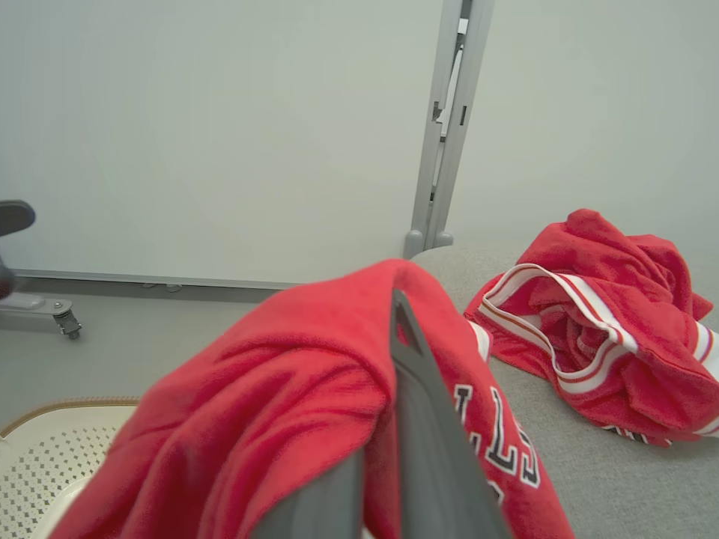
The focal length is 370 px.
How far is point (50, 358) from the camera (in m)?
0.722
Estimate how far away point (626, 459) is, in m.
0.241
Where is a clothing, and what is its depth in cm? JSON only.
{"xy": [589, 313], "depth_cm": 24.7}
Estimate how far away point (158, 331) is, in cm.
81.4
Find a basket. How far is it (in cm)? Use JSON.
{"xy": [53, 444], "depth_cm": 47.4}
